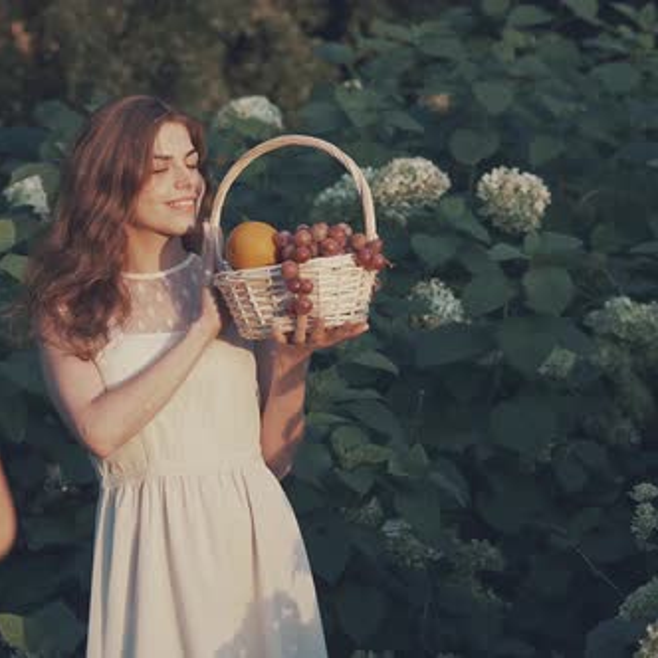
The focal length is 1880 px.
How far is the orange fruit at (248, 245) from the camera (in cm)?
362.1
